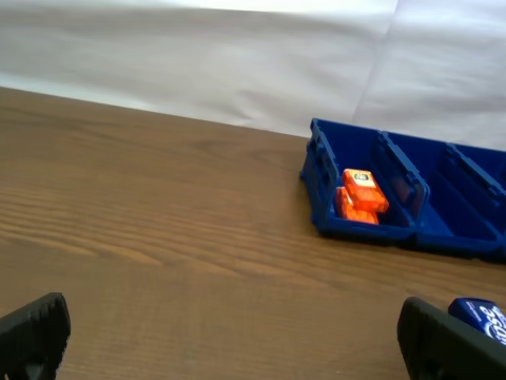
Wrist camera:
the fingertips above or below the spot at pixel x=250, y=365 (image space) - above
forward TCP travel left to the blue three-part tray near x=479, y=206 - 29.6 centimetres
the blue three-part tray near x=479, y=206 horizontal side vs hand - right
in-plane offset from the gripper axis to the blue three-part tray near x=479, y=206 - 27.8 centimetres to the right, 12.0 centimetres down
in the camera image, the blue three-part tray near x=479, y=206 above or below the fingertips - above
